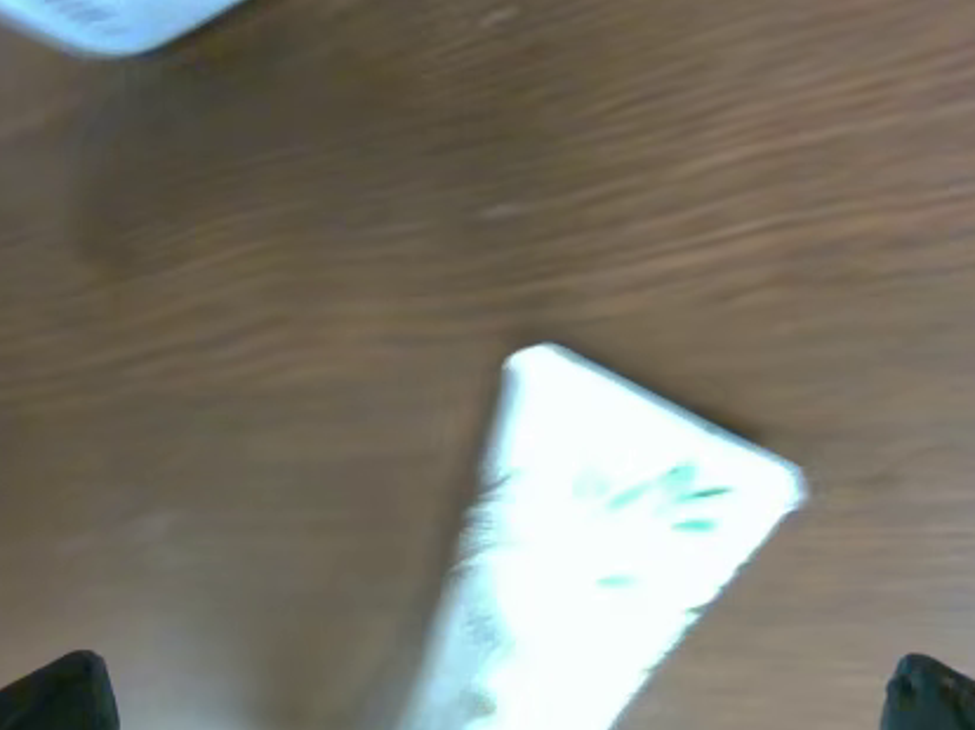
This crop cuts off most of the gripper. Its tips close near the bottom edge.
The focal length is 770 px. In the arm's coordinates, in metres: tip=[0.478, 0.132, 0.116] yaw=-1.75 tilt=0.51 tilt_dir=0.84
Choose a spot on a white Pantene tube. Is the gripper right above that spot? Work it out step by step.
White Pantene tube: at (629, 505)
Spot straight below the gripper: (687, 480)
Offset right in the image ≈ -0.015 m
Offset up in the image ≈ -0.009 m
Image right, in the arm's axes = (cos(yaw), sin(yaw)) = (cos(-1.75), sin(-1.75)) = (-0.178, -0.984)
Image up, in the arm's axes = (-sin(yaw), cos(yaw)) = (0.984, -0.178)
Move = offset right * image right + offset up * image up = -0.015 * (-0.178, -0.984) + (-0.009) * (0.984, -0.178) = (-0.006, 0.016) m
New position = tip + move = (0.478, 0.132) + (-0.006, 0.016) = (0.472, 0.148) m
Distance to move = sqrt((-0.006)^2 + 0.016^2) = 0.017 m
Lined up (within 0.02 m)? 0.017 < 0.02, so yes
